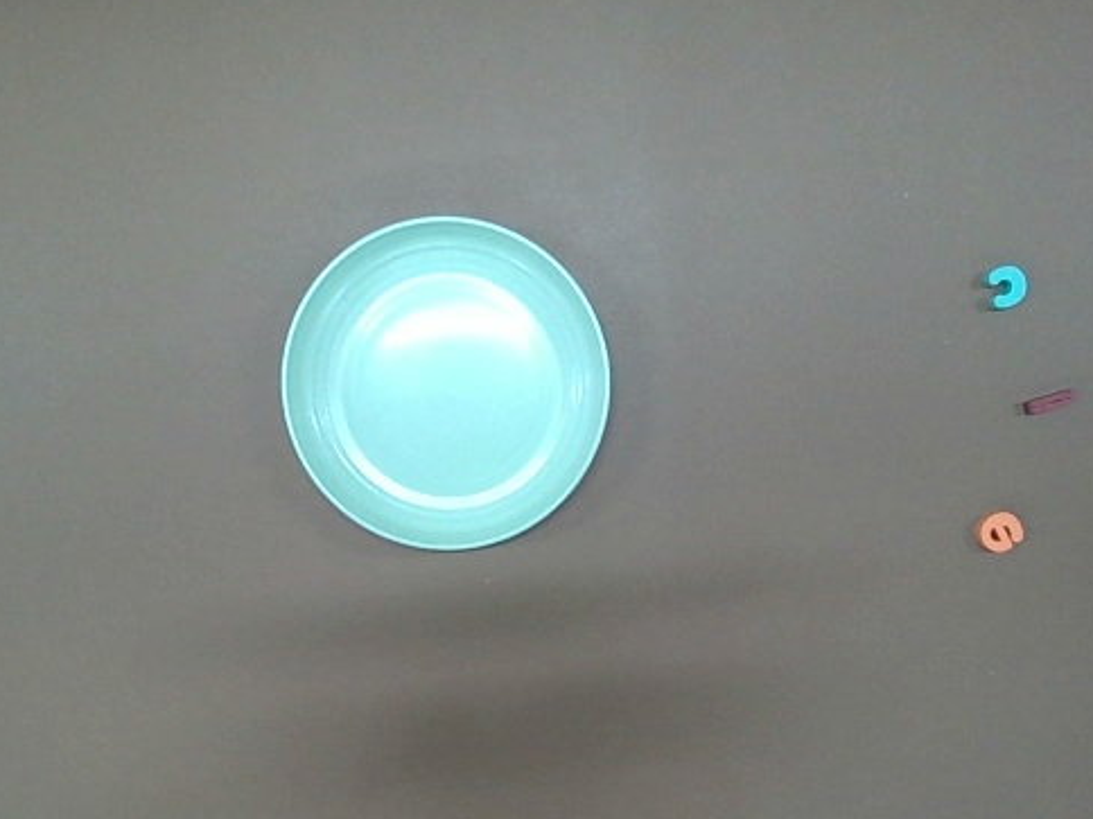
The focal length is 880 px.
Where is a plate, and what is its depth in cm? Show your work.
Position in the image: (443, 366)
Edge pixels: (446, 217), (446, 549)
Span in pixels = 549 - 217 = 332 px
Actual span ≈ 19.6 cm
Depth = focal length × actual span / span in pixels = 880 × 19.6 / 332 = 52.0 cm
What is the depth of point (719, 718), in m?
0.575
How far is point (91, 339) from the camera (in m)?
0.544
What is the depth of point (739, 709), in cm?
57.4
